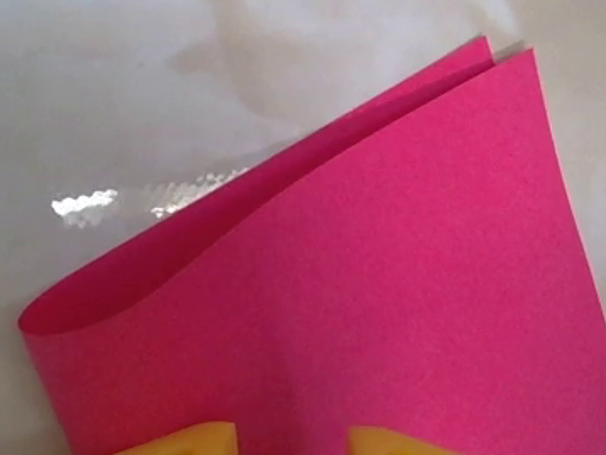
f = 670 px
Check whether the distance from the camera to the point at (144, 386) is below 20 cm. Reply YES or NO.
YES
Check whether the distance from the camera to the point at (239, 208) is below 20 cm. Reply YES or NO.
YES
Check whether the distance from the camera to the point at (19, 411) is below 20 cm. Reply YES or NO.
YES
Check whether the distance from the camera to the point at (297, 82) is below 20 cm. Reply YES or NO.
YES
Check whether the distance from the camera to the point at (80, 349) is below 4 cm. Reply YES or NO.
NO
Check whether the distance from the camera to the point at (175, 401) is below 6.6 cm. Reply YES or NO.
NO
